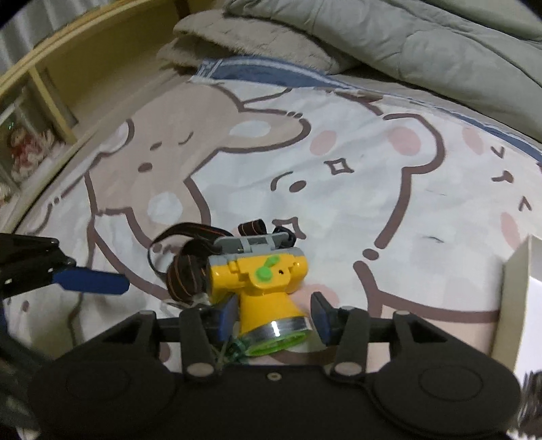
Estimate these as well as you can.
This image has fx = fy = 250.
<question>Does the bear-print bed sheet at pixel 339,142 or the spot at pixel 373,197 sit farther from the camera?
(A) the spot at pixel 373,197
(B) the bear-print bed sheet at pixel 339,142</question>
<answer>B</answer>
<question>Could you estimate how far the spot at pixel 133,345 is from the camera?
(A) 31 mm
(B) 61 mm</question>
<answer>B</answer>
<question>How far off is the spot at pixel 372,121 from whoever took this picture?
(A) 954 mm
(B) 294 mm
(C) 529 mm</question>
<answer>B</answer>
